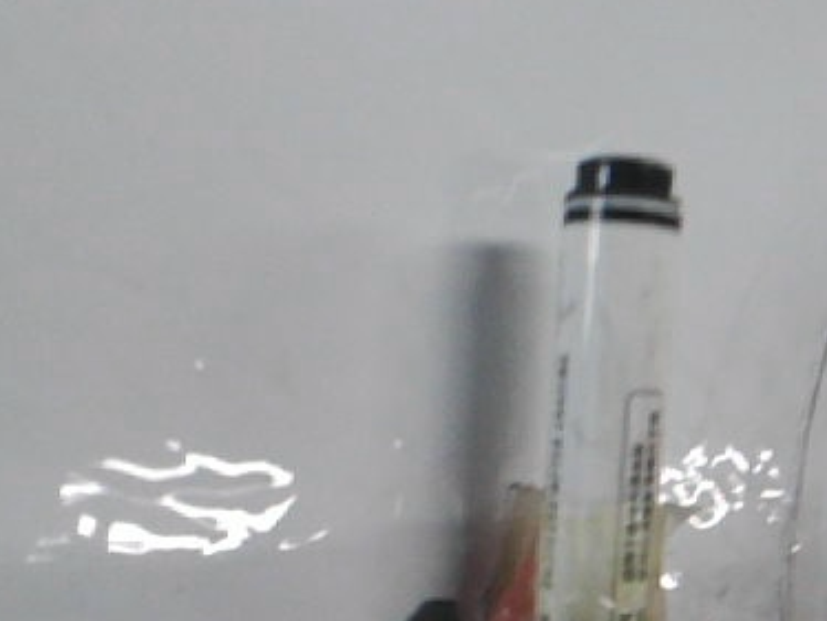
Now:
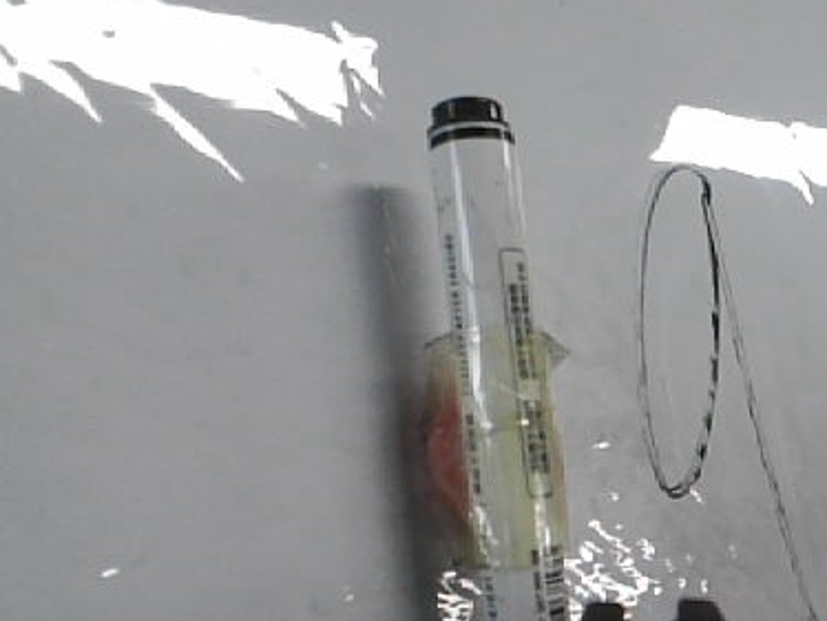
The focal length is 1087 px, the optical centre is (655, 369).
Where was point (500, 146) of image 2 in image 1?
[661, 238]
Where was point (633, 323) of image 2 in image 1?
[796, 434]
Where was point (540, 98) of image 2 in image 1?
[735, 120]
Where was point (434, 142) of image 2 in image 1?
[572, 215]
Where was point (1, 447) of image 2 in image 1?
out of view
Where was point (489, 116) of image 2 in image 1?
[654, 191]
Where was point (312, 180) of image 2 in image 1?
[398, 227]
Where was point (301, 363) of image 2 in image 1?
[334, 492]
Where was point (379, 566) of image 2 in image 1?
out of view
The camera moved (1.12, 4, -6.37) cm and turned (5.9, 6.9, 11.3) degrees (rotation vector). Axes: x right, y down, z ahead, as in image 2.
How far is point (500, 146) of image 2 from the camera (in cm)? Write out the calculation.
Match in image 1: (661, 238)
Lens distortion: small
With the camera's turn undone = (661, 238) rotated by (-5.9, -6.9, -11.3) degrees = (516, 364)
Parallax in y = 364 − 146 = 218 px
Pixels from centre = 364 − 369 = -5 px
Depth = (focal length × move down − pixels from centre × move ahead) ÷ parallax = (1087 × 4 − (-5) × (-6.37)) ÷ 218 = (4348 − 31.85) ÷ 218 = 4316.15 ÷ 218 = 19.8 cm
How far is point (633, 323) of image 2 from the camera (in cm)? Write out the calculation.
Match in image 1: (796, 434)
Lens distortion: small
With the camera's turn undone = (796, 434) rotated by (-5.9, -6.9, -11.3) degrees = (687, 530)
Parallax in y = 530 − 323 = 207 px
Pixels from centre = 530 − 369 = 161 px
Depth = (focal length × move down − pixels from centre × move ahead) ÷ parallax = (1087 × 4 − 161 × (-6.37)) ÷ 207 = (4348 − (-1025.57)) ÷ 207 = 5373.57 ÷ 207 = 26.0 cm
